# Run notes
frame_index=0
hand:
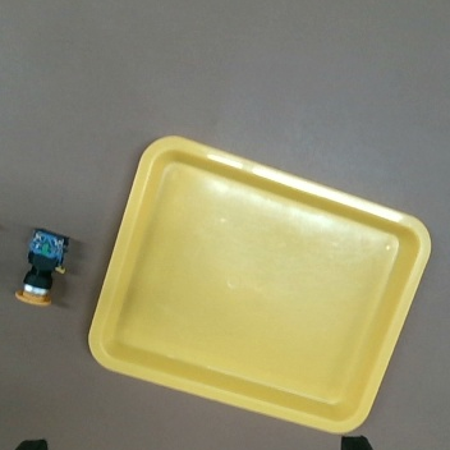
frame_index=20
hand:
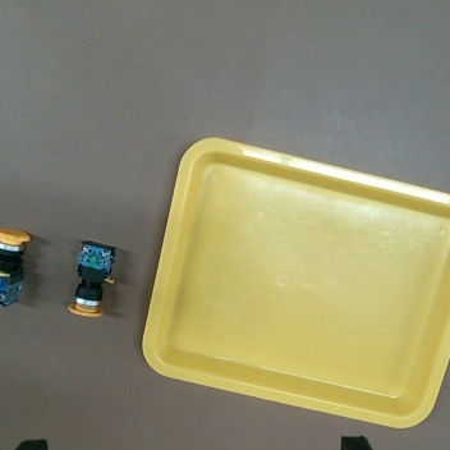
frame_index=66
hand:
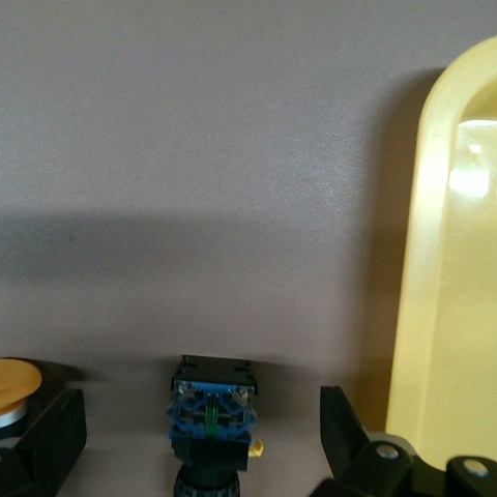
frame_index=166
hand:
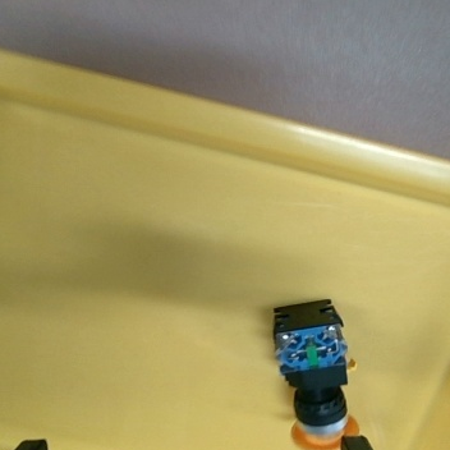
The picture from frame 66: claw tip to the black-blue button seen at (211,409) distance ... 0.7 cm
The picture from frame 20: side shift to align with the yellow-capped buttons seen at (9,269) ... left: 22.2 cm
